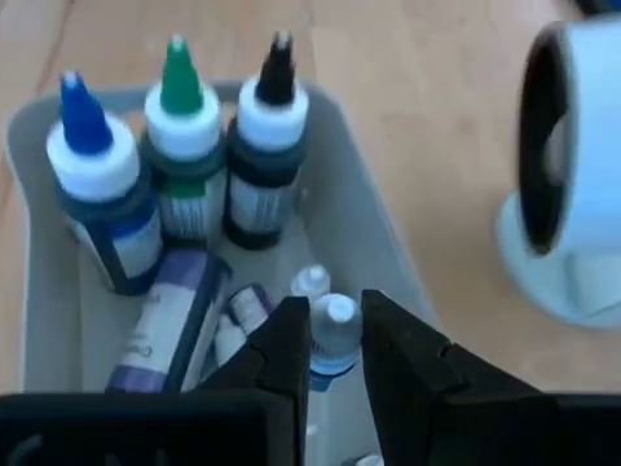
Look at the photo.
How much distance separates the camera from pixel column 65, row 255? -> 19.2 centimeters
How far back is pixel column 346, row 249 relative to the white cap @ column 335, row 315, as seen by the camera? -> 10.3 centimeters
how far away is the pale grey tray @ column 25, row 194 from the camera in this shot -> 15.6 centimeters
How far from pixel column 603, row 303 is the white cap @ column 335, row 315? -> 21.2 centimeters
